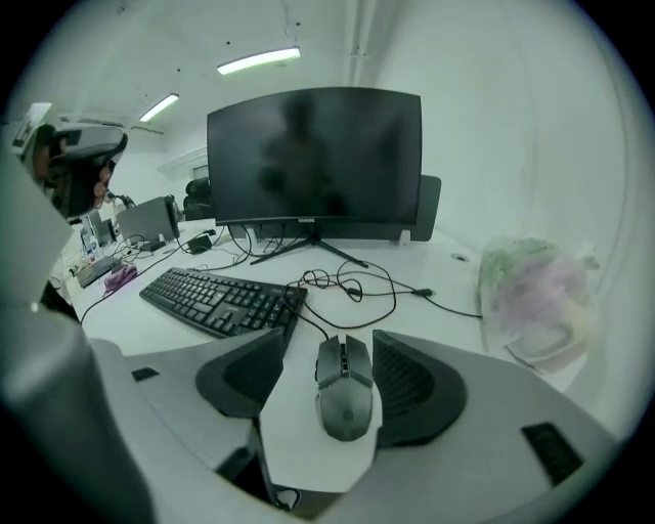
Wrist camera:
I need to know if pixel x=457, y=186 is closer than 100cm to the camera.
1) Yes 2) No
1) Yes
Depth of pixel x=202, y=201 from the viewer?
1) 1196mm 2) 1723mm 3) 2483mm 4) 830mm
1) 1196mm
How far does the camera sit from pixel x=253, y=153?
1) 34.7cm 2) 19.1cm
1) 34.7cm
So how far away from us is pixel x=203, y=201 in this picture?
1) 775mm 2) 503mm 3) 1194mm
3) 1194mm
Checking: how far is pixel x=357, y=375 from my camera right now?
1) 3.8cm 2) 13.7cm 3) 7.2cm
2) 13.7cm
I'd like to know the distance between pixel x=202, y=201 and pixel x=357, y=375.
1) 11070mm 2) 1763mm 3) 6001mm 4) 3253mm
2) 1763mm
